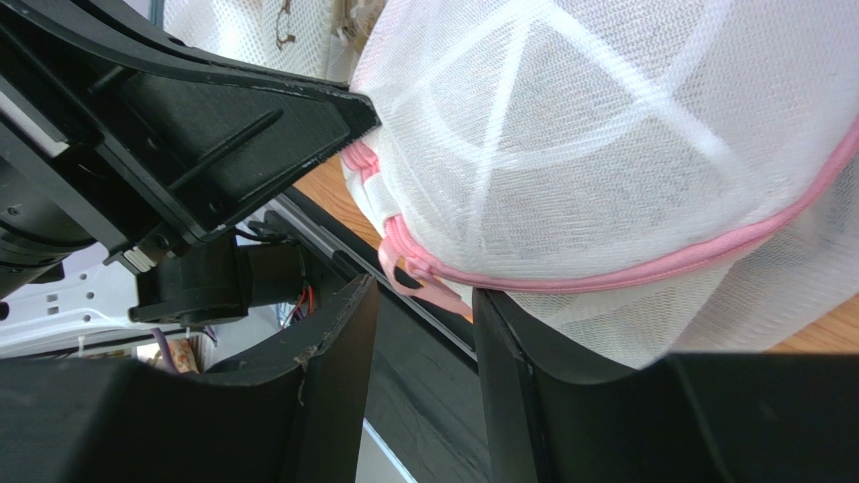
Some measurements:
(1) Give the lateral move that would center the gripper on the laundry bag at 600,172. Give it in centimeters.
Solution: About 4.7 centimeters to the right.
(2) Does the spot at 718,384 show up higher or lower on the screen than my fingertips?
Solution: In the picture, the spot at 718,384 appears lower than the fingertips.
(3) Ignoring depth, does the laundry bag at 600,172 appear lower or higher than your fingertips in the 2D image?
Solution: In the 2D image, the laundry bag at 600,172 appears higher than the fingertips.
